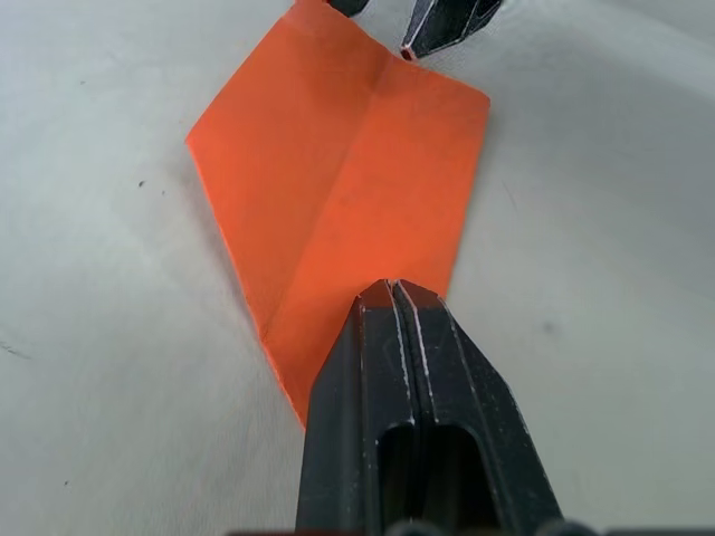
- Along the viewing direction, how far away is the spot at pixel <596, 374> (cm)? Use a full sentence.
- From where the picture was taken, the spot at pixel <596, 374> is about 11.0 cm away.
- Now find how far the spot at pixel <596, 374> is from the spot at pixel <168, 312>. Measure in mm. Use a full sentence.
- The Euclidean distance from the spot at pixel <168, 312> to the spot at pixel <596, 374> measures 105 mm.
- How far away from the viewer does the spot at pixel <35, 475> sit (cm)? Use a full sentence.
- The distance between the lens and the spot at pixel <35, 475> is 8.2 cm.
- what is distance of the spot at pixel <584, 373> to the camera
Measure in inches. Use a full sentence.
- The z-distance from the camera to the spot at pixel <584, 373> is 4.3 in.
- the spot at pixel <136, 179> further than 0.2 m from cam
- Nope.
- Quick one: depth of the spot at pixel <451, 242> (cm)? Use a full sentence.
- The spot at pixel <451, 242> appears at a camera distance of 11.7 cm.
